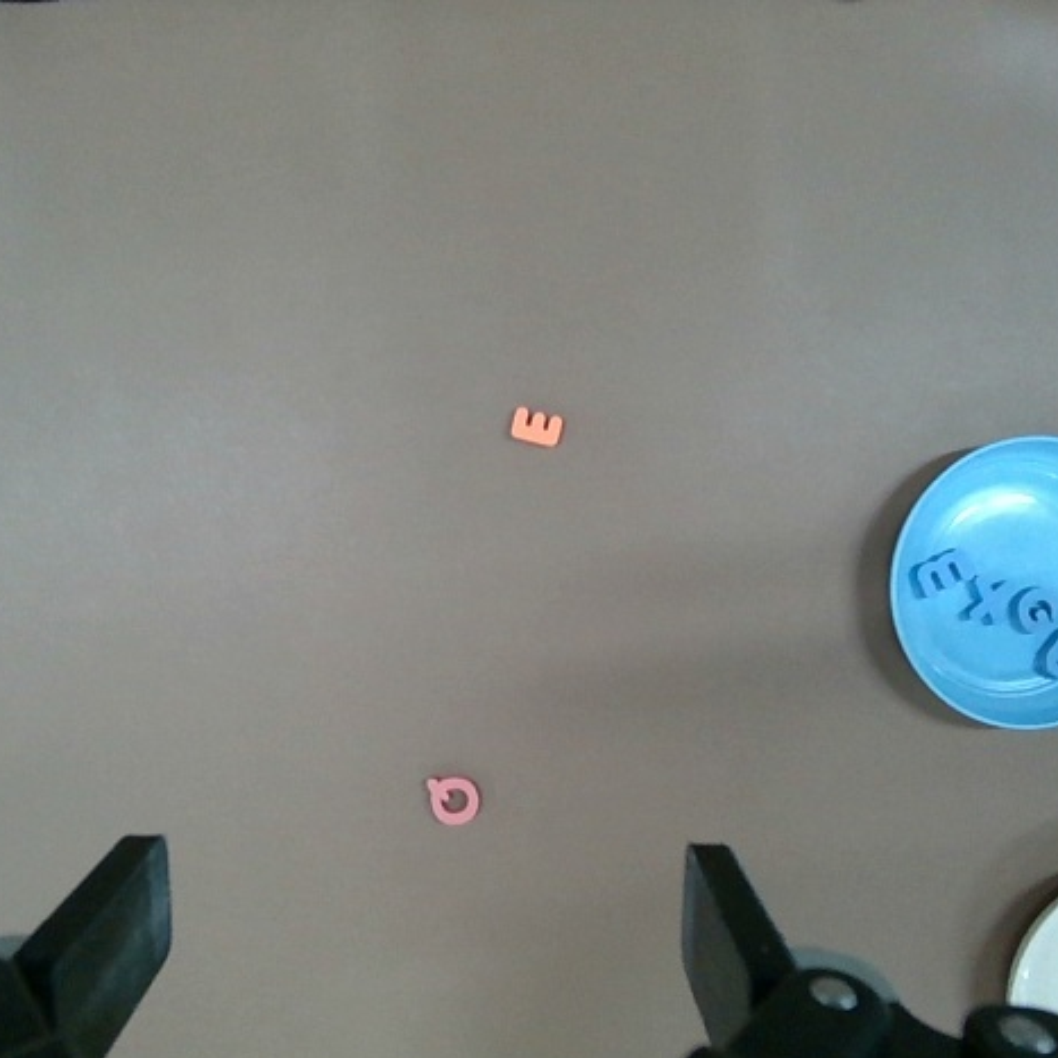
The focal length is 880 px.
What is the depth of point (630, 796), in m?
0.608
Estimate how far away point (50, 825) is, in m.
0.591
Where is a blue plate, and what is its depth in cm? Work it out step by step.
Position in the image: (1031, 583)
Edge pixels: (1033, 438), (1033, 728)
Size in the image = 728 - 438 = 290 px
Physical size ≈ 19.8 cm
Distance = focal length · physical size / size in the image = 880 · 19.8 / 290 = 60.1 cm
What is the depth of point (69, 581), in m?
0.585
